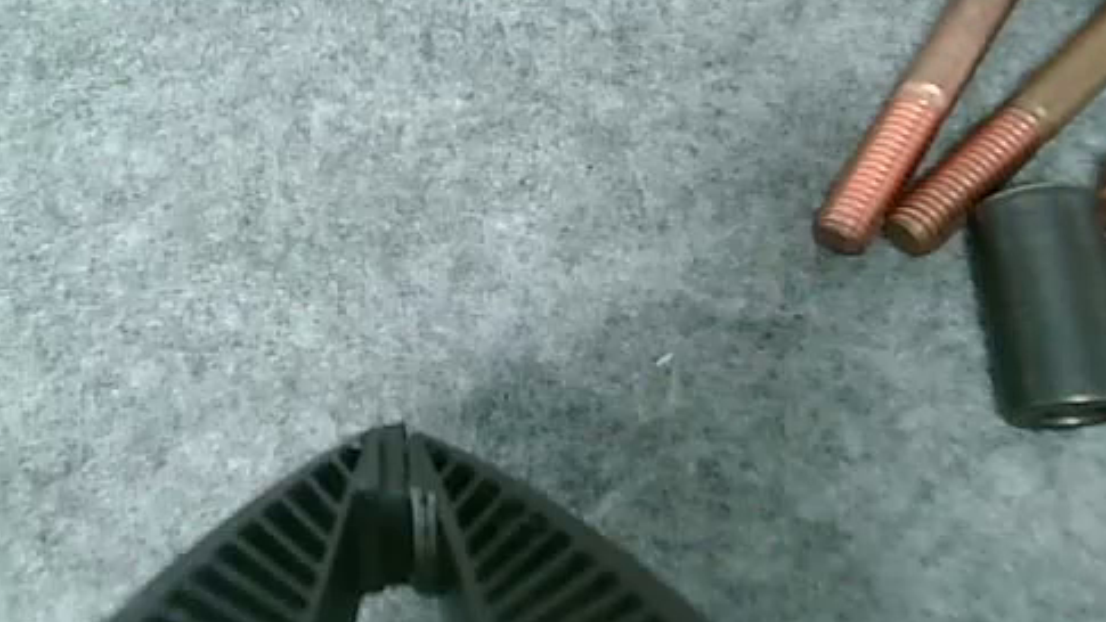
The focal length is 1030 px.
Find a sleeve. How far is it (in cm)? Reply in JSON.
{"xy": [1056, 306], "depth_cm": 15.0}
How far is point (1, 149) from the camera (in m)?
0.19
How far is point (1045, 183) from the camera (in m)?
0.16
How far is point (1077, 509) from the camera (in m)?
0.15
